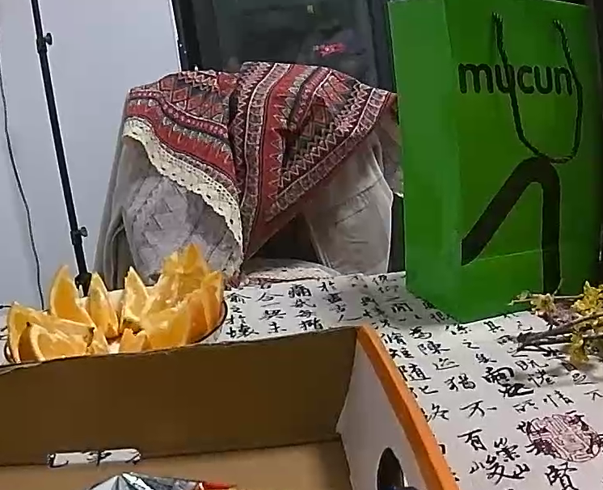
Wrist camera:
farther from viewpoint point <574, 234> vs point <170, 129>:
Point <170, 129>
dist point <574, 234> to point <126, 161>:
87.3 cm
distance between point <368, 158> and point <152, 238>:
43.7 cm
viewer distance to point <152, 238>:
104.9 cm
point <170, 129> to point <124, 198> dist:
16.3 cm
